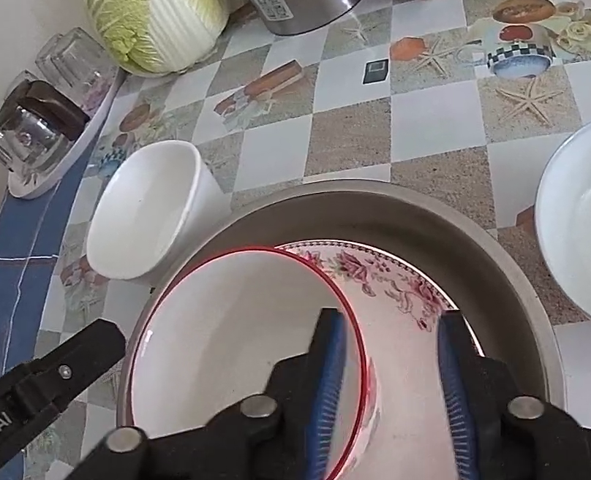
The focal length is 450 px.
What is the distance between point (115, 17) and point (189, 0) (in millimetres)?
81

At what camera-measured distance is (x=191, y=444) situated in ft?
0.261

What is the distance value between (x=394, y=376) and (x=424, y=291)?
0.158 ft

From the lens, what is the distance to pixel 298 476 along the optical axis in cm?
7.0

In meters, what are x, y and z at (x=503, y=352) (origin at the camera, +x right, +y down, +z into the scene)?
(0.083, 0.048, 0.166)

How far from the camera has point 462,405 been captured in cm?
8.1

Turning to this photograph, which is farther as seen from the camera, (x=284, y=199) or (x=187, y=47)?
(x=187, y=47)

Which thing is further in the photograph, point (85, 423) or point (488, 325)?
point (85, 423)

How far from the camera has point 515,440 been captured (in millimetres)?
68

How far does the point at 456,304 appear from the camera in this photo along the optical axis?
18.8 centimetres

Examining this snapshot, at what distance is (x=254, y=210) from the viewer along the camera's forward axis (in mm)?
259

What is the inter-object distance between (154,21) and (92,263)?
0.256 m

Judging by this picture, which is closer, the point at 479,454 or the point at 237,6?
the point at 479,454

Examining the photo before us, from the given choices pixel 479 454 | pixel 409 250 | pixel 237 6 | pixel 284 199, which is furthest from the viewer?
pixel 237 6

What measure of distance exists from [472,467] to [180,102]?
47.3 cm

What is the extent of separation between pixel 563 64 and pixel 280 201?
22.2cm

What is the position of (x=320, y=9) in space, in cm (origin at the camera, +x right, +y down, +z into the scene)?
(1.7, -22.6, 40.0)

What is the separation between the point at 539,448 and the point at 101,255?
327mm

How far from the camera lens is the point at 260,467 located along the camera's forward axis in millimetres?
72

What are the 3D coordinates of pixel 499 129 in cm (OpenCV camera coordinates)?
(13.3, -7.3, 26.8)

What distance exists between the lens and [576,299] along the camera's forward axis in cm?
15.8

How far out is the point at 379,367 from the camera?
8.54 inches

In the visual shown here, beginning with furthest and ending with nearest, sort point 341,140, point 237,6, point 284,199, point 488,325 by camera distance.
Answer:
point 237,6, point 341,140, point 284,199, point 488,325
